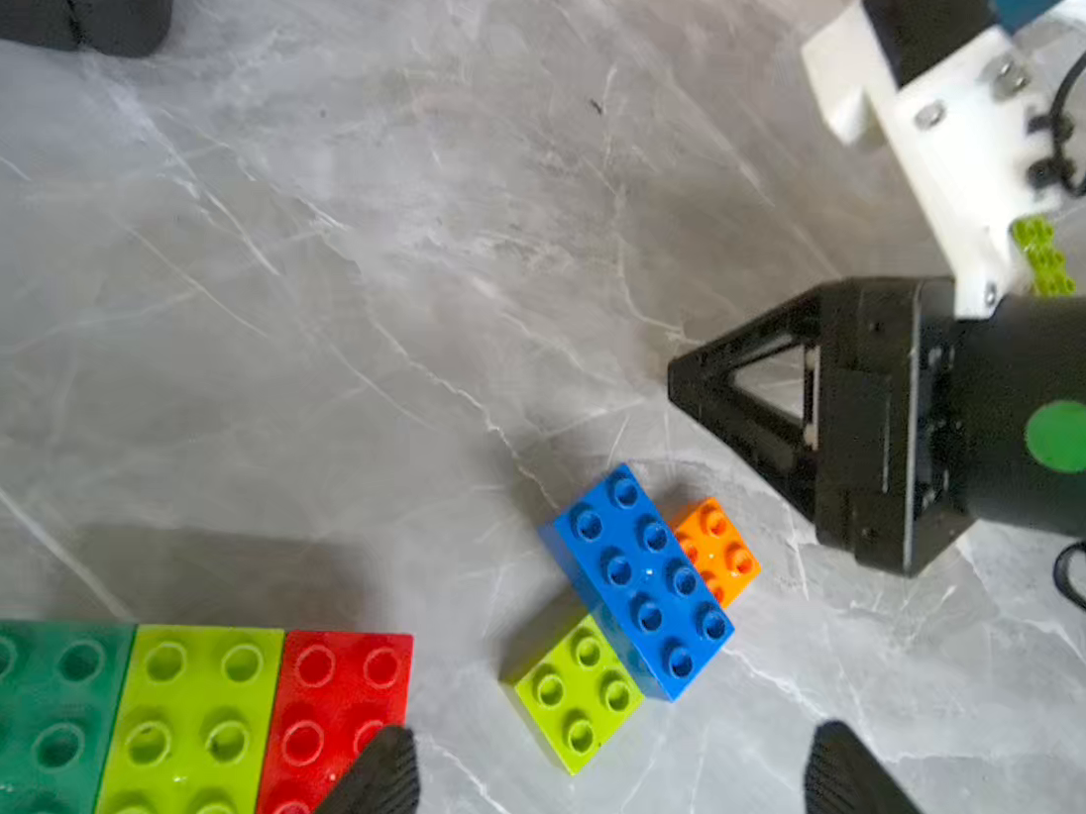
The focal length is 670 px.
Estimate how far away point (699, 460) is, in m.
0.274
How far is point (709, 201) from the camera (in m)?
0.315
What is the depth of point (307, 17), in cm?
25.9
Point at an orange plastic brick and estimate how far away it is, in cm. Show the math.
Pixel: (705, 532)
Edge pixels: (690, 510), (744, 590)
Size in pixels = √((744 - 690)² + (590 - 510)²) = 97 px
Actual size ≈ 3.5 cm
Depth = focal length × actual size / size in pixels = 670 × 3.5 / 97 = 24.2 cm
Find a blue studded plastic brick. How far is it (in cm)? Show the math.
Pixel: (652, 606)
Edge pixels: (594, 617), (686, 557)
Size in pixels = √((686 - 594)² + (617 - 557)²) = 110 px
Actual size ≈ 3.5 cm
Depth = focal length × actual size / size in pixels = 670 × 3.5 / 110 = 21.3 cm
